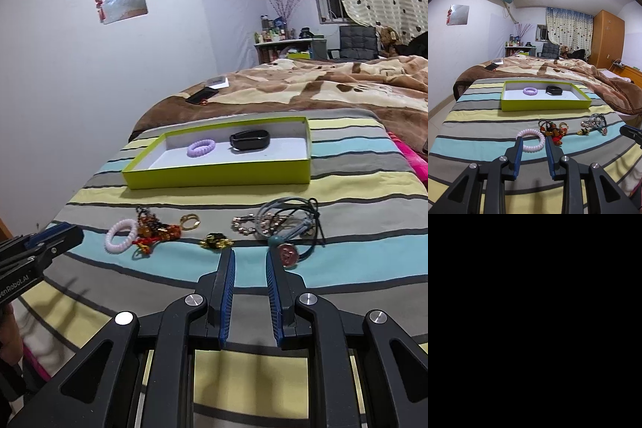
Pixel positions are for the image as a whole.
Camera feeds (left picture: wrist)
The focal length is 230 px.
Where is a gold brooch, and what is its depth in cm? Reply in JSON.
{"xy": [215, 241], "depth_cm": 20.8}
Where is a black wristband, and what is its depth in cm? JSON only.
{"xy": [250, 139], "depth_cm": 34.6}
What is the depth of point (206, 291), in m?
0.085
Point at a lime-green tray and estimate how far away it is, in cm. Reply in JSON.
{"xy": [220, 176], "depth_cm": 28.2}
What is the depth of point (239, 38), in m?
2.055
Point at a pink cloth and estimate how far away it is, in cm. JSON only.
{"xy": [424, 167], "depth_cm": 36.3}
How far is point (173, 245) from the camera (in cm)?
22.2
